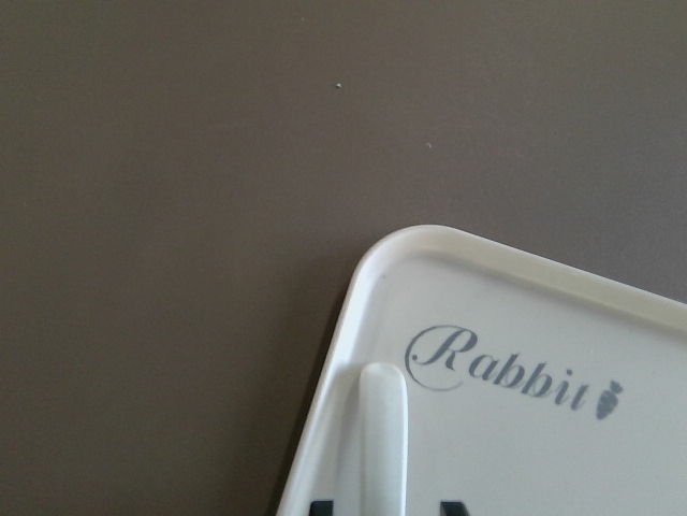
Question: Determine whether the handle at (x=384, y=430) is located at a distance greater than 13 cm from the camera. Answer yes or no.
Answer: Yes.

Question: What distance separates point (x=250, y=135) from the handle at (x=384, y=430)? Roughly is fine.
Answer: Approx. 14 cm.

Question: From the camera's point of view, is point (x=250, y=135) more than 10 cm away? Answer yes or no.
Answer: Yes.

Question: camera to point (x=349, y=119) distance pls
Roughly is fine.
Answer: Approx. 23 cm.

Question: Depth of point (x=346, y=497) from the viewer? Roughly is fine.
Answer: Approx. 17 cm.

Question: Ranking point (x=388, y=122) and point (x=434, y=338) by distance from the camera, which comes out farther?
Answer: Point (x=388, y=122).

